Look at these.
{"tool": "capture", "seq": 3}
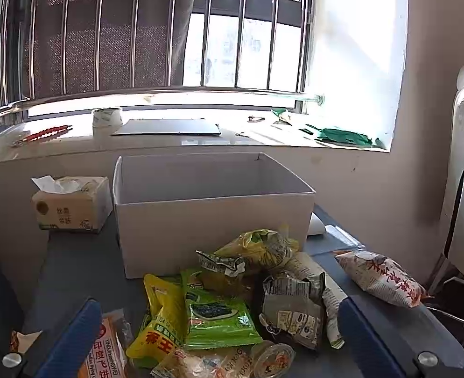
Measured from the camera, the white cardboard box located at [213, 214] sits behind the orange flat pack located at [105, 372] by 6.0 inches.
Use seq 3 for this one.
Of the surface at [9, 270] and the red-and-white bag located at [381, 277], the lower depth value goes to the red-and-white bag located at [381, 277].
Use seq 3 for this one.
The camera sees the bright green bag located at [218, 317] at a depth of 11.2 inches.
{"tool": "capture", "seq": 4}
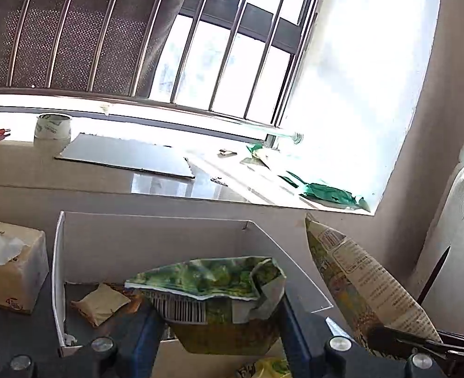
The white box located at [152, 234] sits 15.0 inches from the camera.
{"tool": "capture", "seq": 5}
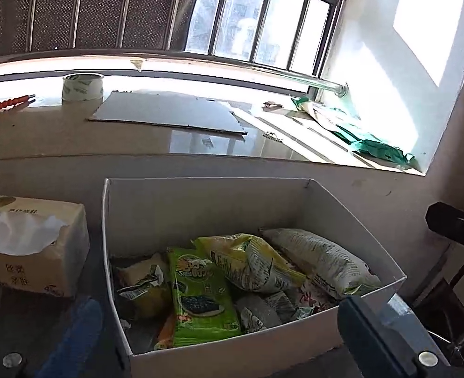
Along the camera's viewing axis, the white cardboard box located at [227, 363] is 7.3 inches out.
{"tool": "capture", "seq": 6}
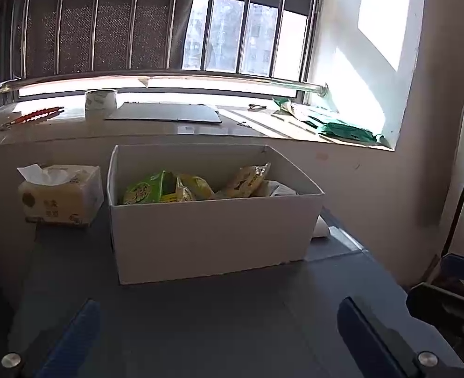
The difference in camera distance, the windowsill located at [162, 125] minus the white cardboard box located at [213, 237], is 10.1 inches.
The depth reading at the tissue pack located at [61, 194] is 15.7 inches.
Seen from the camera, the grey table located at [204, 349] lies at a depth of 10.8 inches.
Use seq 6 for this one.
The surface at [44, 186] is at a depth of 15.3 inches.
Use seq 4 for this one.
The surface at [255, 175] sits 28.7 inches from the camera.
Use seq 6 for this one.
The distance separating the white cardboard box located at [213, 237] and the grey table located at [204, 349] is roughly 5.4 inches.
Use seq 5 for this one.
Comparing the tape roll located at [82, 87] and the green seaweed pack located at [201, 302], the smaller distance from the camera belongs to the green seaweed pack.
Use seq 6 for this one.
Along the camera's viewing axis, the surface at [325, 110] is 39.0 inches out.
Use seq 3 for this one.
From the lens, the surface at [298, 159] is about 27.4 inches away.
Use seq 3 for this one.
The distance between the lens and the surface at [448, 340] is 11.2 inches.
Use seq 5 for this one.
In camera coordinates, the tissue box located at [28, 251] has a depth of 8.5 inches.
